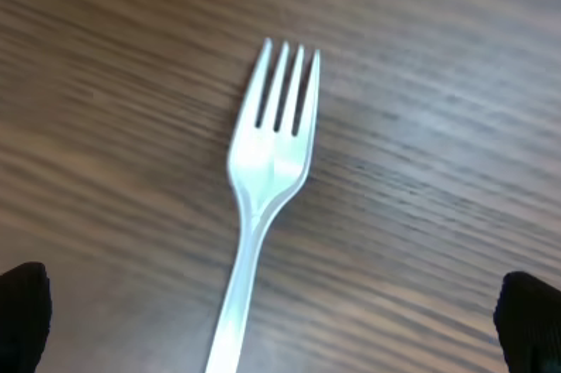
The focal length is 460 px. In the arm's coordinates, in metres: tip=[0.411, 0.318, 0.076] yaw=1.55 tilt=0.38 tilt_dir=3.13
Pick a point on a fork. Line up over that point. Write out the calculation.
Fork: at (269, 160)
Where the gripper would land: (273, 207)
Gap right in the picture ≈ -0.001 m
Gap up in the picture ≈ 0.017 m
Picture right, in the arm's axes = (cos(yaw), sin(yaw)) = (cos(1.55), sin(1.55)) = (0.021, 1.000)
Picture up, in the arm's axes = (-sin(yaw), cos(yaw)) = (-1.000, 0.021)
Move = gap right × picture right + gap up × picture up = -0.001 × (0.021, 1.000) + 0.017 × (-1.000, 0.021) = (-0.017, -0.001) m
Goal = tip + move = (0.411, 0.318) + (-0.017, -0.001) = (0.394, 0.317) m
Distance to move = √((-0.017)² + (-0.001)²) = 0.017 m
Already lined up (within 0.02 m)? 0.017 < 0.02, so yes
